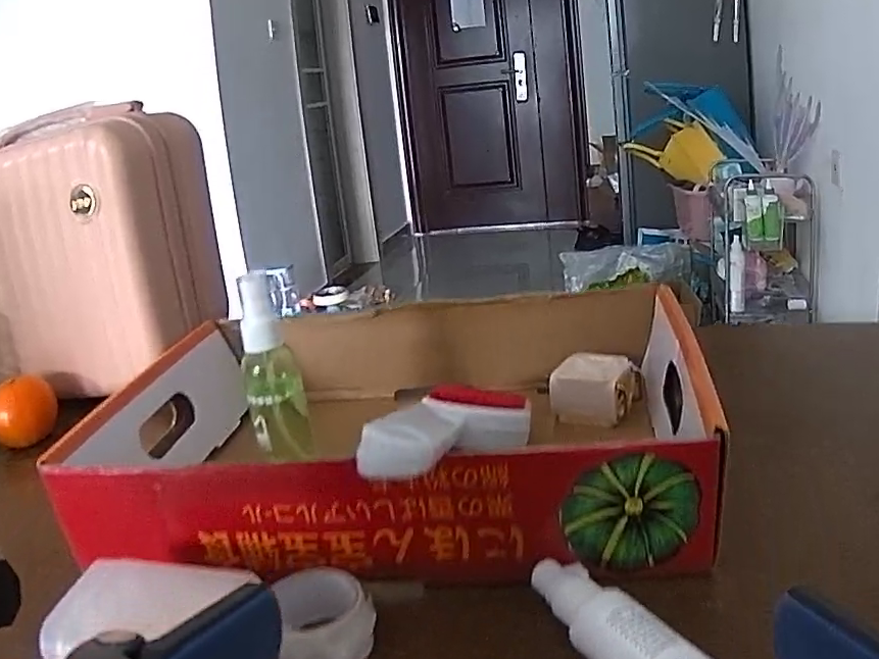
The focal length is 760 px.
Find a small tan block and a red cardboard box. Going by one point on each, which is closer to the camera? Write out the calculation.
Small tan block: pixel (595, 387), depth ≈ 45.8 cm
Red cardboard box: pixel (376, 524), depth ≈ 32.0 cm
Compare the depths: 32.0 < 45.8
Closer to the camera: red cardboard box
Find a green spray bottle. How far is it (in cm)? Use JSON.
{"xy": [274, 382], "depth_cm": 38.8}
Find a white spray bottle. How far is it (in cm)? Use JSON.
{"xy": [631, 642], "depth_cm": 25.8}
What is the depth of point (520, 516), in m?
0.315
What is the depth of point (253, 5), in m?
2.688
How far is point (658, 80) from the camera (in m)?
2.787
